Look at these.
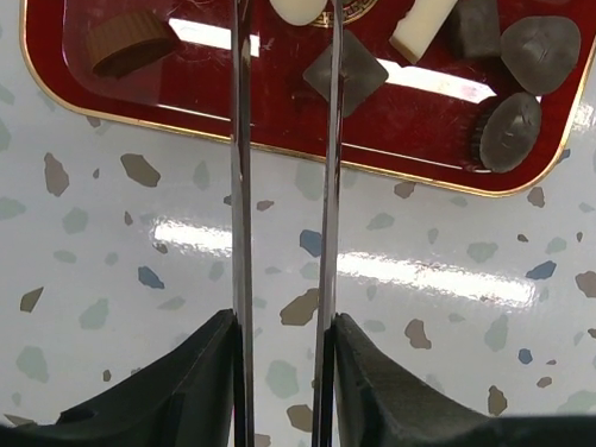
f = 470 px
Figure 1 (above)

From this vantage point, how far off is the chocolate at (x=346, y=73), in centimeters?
I'd say 19.8 cm.

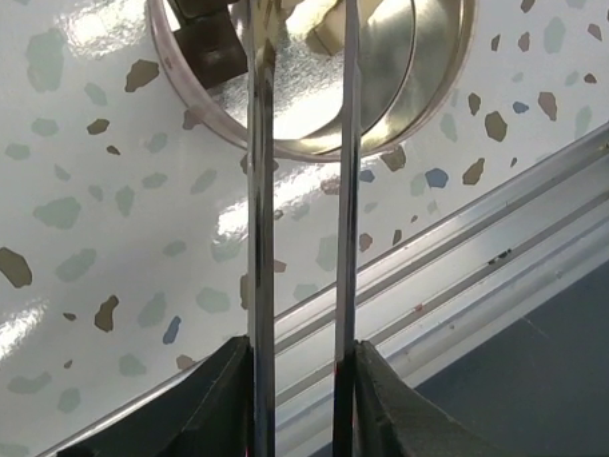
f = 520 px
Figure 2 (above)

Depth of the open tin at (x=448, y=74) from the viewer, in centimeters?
It's 23.7 cm away.

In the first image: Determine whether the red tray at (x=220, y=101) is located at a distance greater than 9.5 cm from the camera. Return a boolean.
True

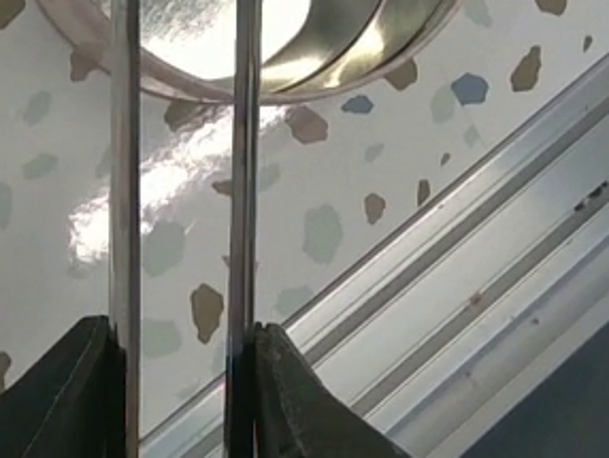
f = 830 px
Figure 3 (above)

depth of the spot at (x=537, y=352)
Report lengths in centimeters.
Roughly 34.0 cm.

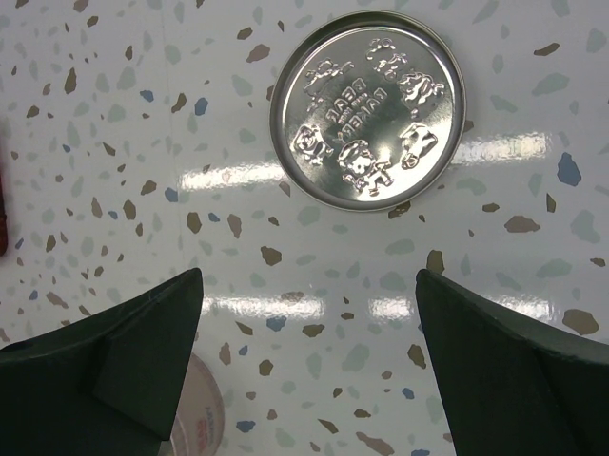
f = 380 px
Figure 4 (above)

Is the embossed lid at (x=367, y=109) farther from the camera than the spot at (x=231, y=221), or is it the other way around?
The spot at (x=231, y=221) is more distant.

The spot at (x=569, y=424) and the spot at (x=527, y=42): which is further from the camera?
The spot at (x=527, y=42) is further.

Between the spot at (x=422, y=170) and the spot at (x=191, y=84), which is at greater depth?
The spot at (x=191, y=84) is deeper.

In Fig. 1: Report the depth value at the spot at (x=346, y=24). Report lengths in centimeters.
About 21.1 cm.

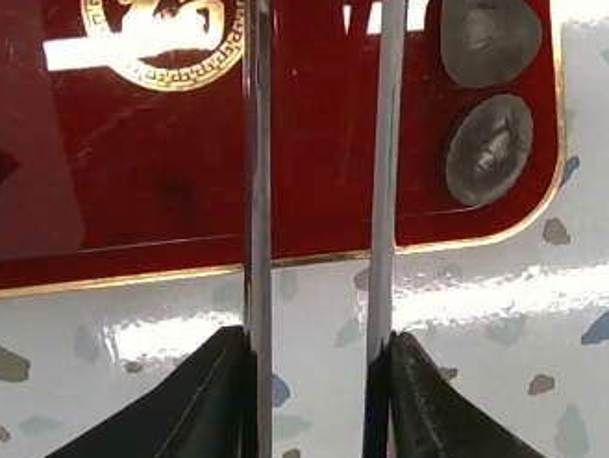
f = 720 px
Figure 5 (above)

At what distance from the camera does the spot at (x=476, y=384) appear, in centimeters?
It's about 25.5 cm away.

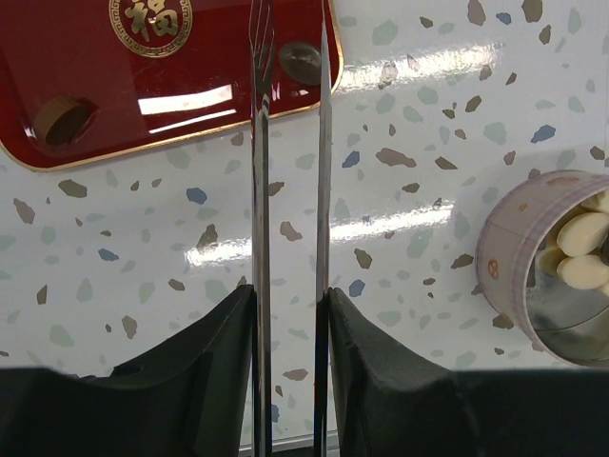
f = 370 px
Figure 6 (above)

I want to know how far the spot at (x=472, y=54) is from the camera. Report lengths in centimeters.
It's 26.5 cm away.

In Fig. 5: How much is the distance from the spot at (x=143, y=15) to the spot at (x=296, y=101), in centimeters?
It's about 5.6 cm.

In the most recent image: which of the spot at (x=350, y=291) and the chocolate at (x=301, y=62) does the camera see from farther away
The spot at (x=350, y=291).

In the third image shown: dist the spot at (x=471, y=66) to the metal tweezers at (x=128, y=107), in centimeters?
I get 13.1 cm.

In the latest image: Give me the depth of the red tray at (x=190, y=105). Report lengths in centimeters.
It's about 26.4 cm away.

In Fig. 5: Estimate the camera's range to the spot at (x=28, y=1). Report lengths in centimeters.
Estimated at 23.3 cm.

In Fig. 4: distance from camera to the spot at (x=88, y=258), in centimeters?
I'd estimate 36.8 cm.

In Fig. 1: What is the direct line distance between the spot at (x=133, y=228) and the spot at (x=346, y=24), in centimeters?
I get 14.2 cm.

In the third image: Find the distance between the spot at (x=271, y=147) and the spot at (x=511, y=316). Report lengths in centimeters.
Just about 12.0 cm.

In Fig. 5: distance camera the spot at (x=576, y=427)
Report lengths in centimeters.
It's roughly 25.7 cm from the lens.

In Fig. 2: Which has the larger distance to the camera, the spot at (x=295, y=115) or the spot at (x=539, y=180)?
My answer is the spot at (x=539, y=180).

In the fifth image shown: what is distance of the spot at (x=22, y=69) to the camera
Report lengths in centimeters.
It's 23.7 cm away.

